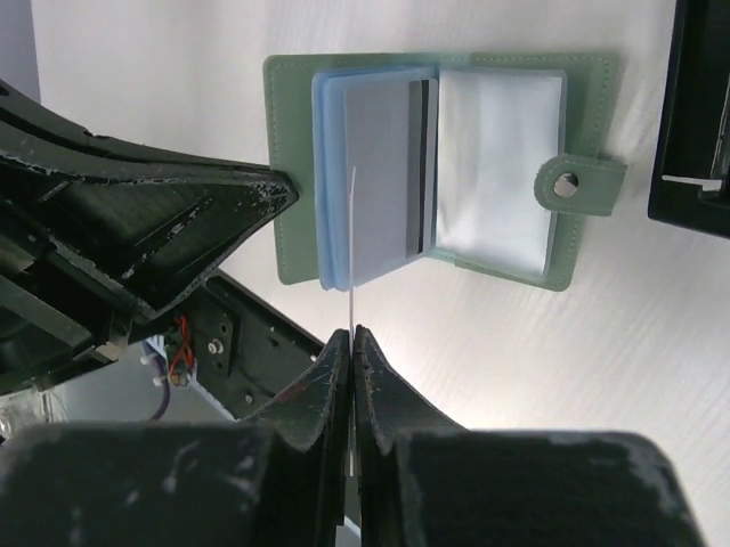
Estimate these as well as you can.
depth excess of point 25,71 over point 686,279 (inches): 12.3
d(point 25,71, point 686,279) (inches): 25.3
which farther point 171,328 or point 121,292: point 171,328
